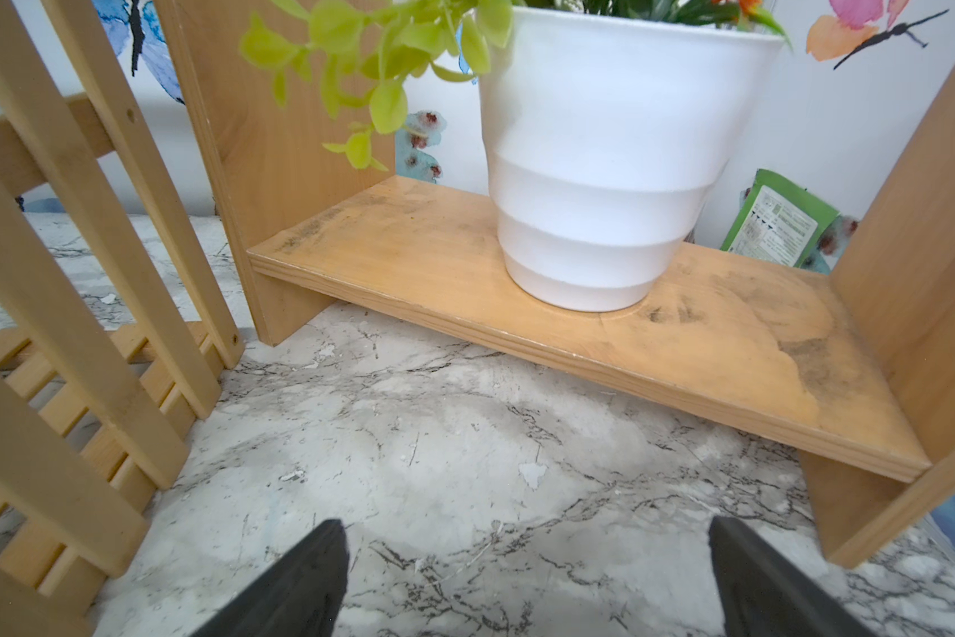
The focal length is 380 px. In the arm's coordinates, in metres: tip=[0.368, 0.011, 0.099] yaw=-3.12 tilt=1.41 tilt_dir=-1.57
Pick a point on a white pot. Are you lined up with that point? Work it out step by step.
White pot: pixel (616, 103)
Spot straight below the gripper: below the image
Gap right in the image ≈ 0.024 m
Gap up in the image ≈ 0.100 m
Image right, in the arm's axes = (cos(yaw), sin(yaw)) = (cos(-3.12), sin(-3.12)) = (-1.000, -0.022)
Image up, in the arm's axes = (-sin(yaw), cos(yaw)) = (0.022, -1.000)
Move = gap right * image right + gap up * image up = 0.024 * (-1.000, -0.022) + 0.100 * (0.022, -1.000) = (-0.022, -0.101) m
Goal = tip + move = (0.368, 0.011) + (-0.022, -0.101) = (0.346, -0.090) m
Distance to move = sqrt((-0.022)^2 + (-0.101)^2) = 0.103 m
Lined up (within 0.02 m)? 0.103 >= 0.02, so no
